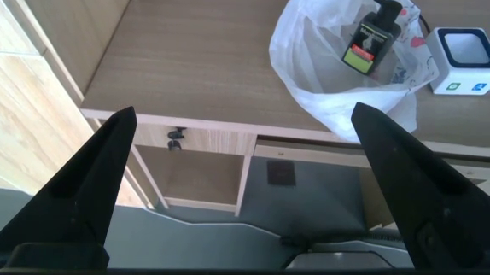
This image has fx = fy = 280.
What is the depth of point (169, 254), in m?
1.002
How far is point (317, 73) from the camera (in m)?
0.512
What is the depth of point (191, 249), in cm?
100.9
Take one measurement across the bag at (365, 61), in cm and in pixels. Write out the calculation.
Actual size ≈ 27.9 cm
Edge pixels: (289, 0), (416, 102)
Size in pixels = √((416 - 289)² + (102 - 0)²) = 163 px
